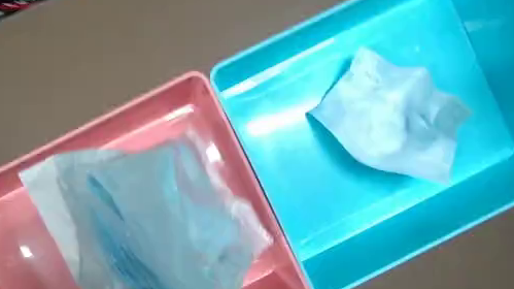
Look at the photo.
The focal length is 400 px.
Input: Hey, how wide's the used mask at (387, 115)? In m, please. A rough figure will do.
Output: 0.14 meters
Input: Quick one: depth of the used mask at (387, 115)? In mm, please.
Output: 455 millimeters
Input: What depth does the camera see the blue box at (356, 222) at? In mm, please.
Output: 470 millimeters
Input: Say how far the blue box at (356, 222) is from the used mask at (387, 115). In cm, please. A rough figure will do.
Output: 13 centimeters
